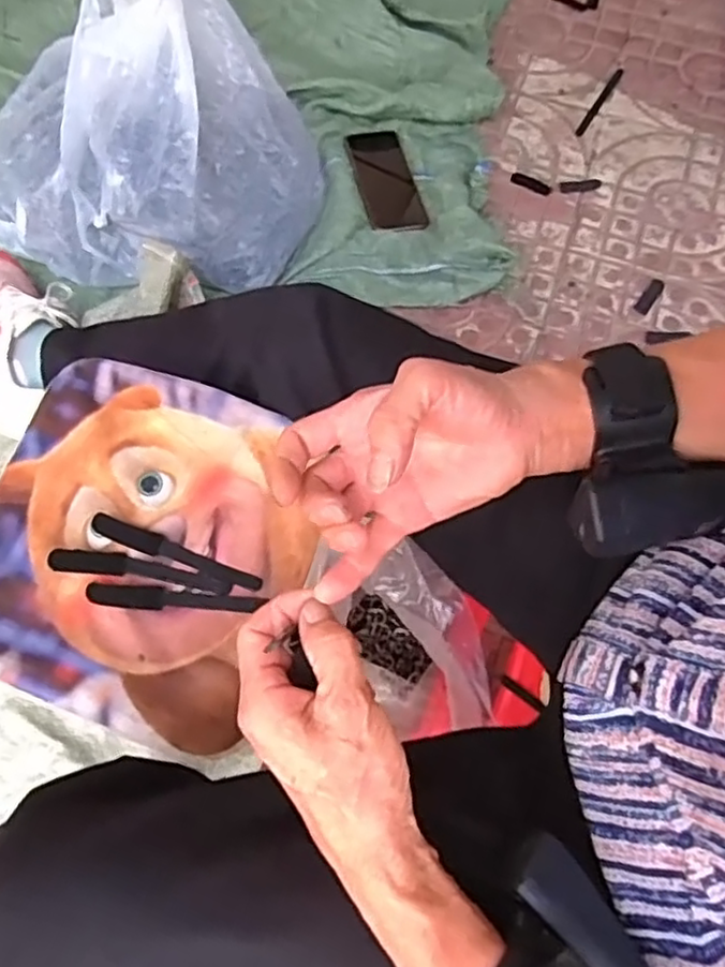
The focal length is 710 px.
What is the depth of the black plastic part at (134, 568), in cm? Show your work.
Edge pixels: (52, 556), (239, 583)
Physical size ≈ 13.7 cm
Size in the image = sqrt((239 - 52)^2 + (583 - 556)^2) = 189 px
Depth = focal length * physical size / size in the image = 710 * 13.7 / 189 = 51.5 cm
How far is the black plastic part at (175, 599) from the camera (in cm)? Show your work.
Edge pixels: (85, 595), (263, 604)
Physical size ≈ 12.8 cm
Size in the image = sqrt((263 - 85)^2 + (604 - 595)^2) = 178 px
Depth = focal length * physical size / size in the image = 710 * 12.8 / 178 = 51.1 cm
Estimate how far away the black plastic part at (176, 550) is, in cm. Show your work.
Edge pixels: (93, 530), (261, 589)
Physical size ≈ 13.2 cm
Size in the image = sqrt((261 - 93)^2 + (589 - 530)^2) = 178 px
Depth = focal length * physical size / size in the image = 710 * 13.2 / 178 = 52.7 cm
